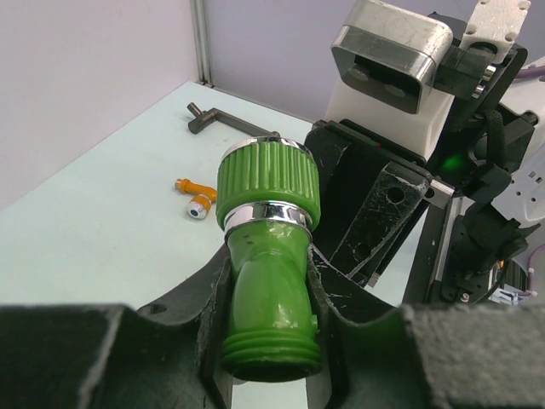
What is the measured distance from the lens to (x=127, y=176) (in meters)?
0.68

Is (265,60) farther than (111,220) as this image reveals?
Yes

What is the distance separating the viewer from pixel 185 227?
1.974 ft

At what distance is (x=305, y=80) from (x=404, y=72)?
771 millimetres

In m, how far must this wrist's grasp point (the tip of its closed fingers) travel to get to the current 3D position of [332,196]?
0.05

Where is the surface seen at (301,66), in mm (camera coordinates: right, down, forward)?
(66, -349, 827)

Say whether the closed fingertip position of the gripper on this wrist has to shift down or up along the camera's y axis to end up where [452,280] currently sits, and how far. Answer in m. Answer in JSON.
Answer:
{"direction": "down", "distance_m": 0.104}

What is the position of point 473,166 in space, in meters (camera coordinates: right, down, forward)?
(0.149, -0.031, 0.249)

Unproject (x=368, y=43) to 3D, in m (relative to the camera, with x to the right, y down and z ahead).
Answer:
(0.037, -0.065, 0.131)

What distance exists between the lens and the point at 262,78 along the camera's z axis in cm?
90.2

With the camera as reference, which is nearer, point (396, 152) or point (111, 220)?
point (396, 152)

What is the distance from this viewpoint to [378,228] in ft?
0.53

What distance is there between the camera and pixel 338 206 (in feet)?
0.57

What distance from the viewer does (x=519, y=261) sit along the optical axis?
0.59 metres

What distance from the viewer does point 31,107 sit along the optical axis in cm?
57.6

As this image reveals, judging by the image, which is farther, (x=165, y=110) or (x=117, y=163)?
(x=165, y=110)

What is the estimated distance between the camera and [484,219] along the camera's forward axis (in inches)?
19.42

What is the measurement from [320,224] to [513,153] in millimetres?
185

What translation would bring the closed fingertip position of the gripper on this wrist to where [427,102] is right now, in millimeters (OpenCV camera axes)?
(72, -66, 4)

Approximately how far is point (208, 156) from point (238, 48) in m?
0.34

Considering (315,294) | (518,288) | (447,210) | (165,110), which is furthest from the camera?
(165,110)

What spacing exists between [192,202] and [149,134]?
0.27 m

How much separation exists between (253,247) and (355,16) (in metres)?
0.10

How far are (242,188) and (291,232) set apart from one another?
2.2 cm

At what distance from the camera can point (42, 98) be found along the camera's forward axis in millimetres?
587

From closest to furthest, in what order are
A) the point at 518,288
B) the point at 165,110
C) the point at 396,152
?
1. the point at 396,152
2. the point at 518,288
3. the point at 165,110

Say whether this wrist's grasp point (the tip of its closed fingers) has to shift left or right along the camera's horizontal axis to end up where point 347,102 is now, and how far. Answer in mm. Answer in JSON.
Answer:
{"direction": "right", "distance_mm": 40}
